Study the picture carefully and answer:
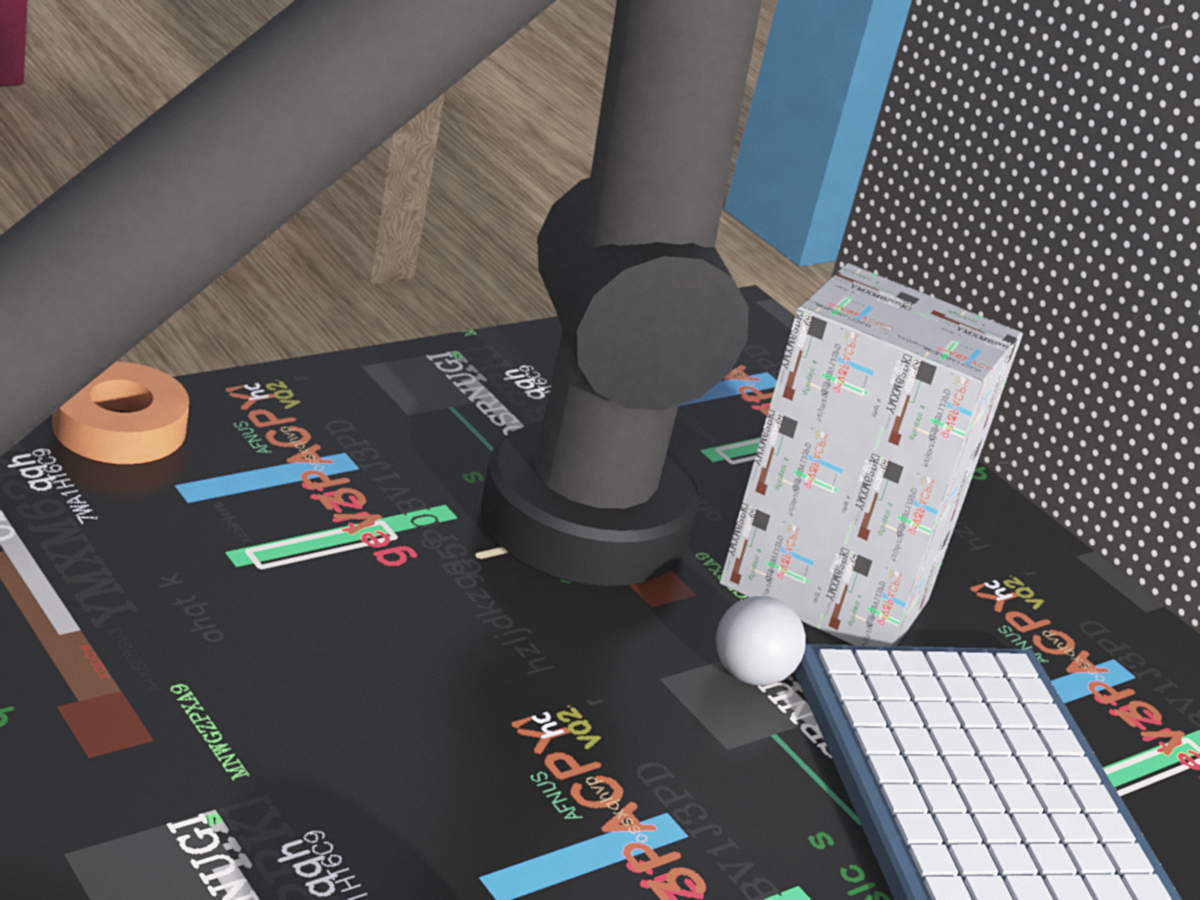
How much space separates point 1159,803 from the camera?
3.095 ft

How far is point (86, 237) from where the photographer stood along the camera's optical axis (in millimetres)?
749

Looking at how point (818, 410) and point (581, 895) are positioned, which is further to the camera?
point (818, 410)

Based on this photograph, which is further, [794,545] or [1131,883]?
[794,545]

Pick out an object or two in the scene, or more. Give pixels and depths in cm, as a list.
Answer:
- box (867, 455): 95.4 cm

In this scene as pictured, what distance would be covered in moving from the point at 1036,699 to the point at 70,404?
505 millimetres

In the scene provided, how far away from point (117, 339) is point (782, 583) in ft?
1.26

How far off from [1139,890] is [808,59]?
2034 millimetres

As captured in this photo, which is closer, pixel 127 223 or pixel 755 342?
pixel 127 223

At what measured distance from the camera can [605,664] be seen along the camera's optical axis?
949mm

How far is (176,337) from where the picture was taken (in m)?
2.35

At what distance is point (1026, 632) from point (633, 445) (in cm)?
23.7

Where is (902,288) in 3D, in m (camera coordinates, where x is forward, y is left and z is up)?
(0.978, -0.149, 0.080)

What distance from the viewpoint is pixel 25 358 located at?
0.74 meters

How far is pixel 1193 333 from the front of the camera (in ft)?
3.75

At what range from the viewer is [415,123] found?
2.45m

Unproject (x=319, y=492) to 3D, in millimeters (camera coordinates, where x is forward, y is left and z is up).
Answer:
(1023, 145, -22)

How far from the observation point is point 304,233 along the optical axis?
264.0 centimetres
